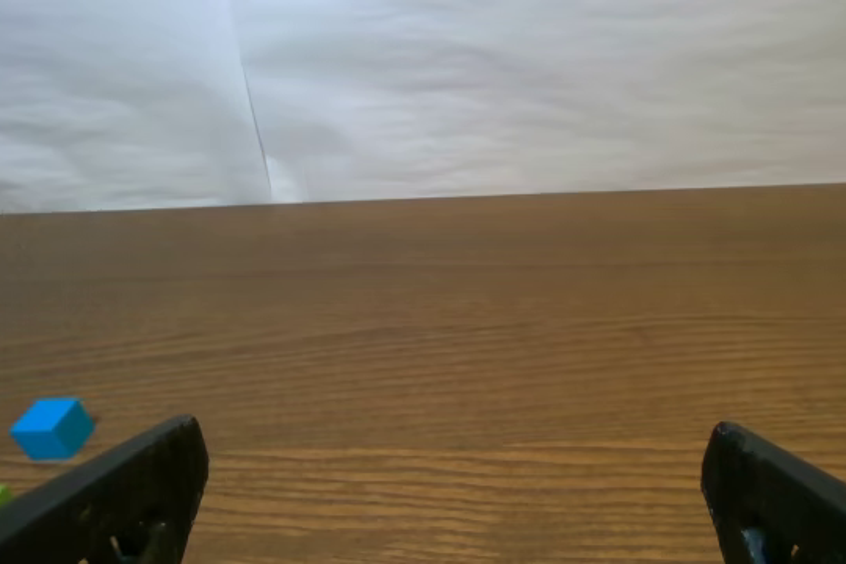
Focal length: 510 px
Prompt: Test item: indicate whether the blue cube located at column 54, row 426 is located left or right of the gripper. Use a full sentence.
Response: To reach the blue cube located at column 54, row 426, the hand has to go left.

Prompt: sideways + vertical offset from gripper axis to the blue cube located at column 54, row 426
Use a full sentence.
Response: To center the blue cube located at column 54, row 426 on the tool axis, the gripper moves 24.3 cm to the left and 14.6 cm down.

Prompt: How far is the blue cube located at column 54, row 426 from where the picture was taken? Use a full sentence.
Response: The distance from the camera to the blue cube located at column 54, row 426 comes out to 30.7 cm.

